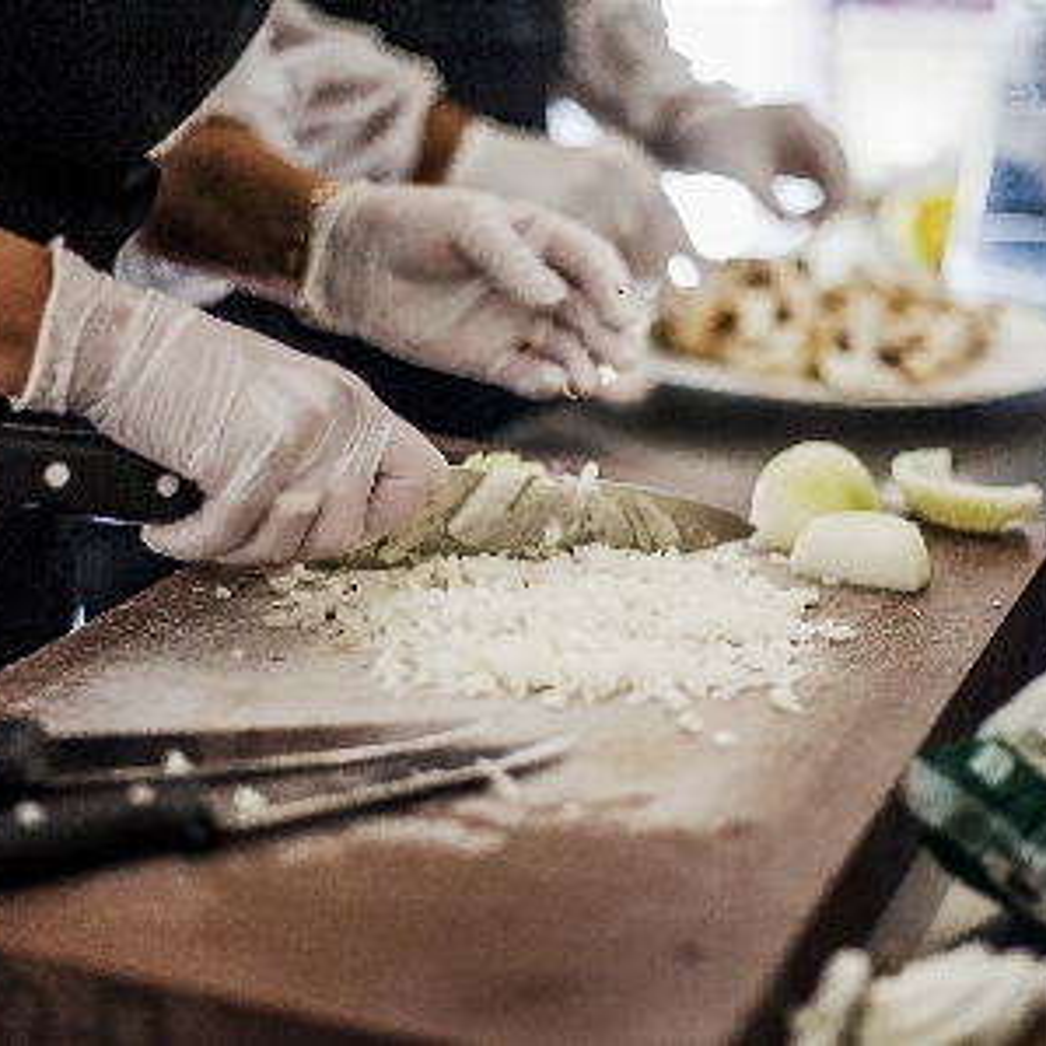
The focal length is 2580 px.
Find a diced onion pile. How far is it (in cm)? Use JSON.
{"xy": [568, 624], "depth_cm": 100.3}
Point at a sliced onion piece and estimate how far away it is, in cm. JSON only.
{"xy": [960, 495], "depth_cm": 110.4}
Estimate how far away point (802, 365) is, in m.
1.408
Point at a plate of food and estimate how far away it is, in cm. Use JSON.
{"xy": [851, 341], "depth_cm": 142.0}
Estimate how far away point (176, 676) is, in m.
0.973
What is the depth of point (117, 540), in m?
1.174
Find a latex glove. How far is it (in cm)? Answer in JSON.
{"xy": [229, 421], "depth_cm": 100.0}
